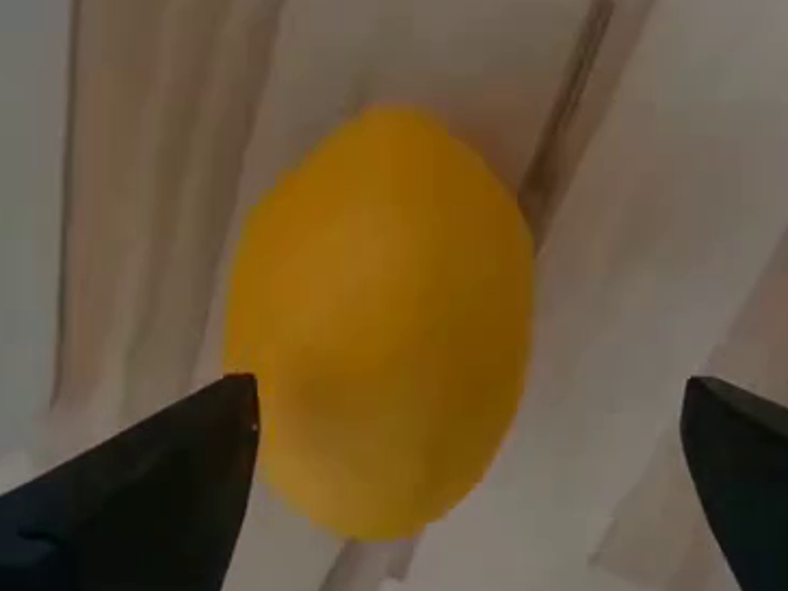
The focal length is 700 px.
The orange-yellow fruit at (382, 314) lies roughly 2 cm from the fingertips.
